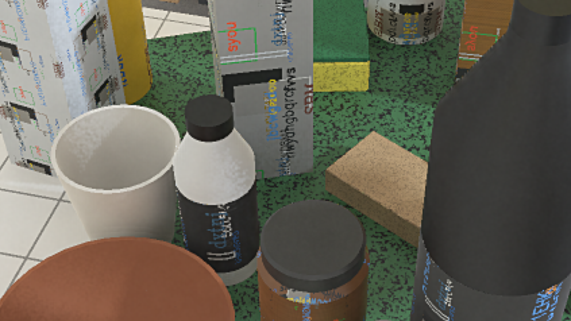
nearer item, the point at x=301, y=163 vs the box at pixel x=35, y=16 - the box at pixel x=35, y=16
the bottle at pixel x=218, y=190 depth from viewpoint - 0.636 m
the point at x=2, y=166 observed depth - 0.795 m
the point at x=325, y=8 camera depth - 0.870 m
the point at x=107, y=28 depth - 0.738 m
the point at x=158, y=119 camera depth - 0.703 m
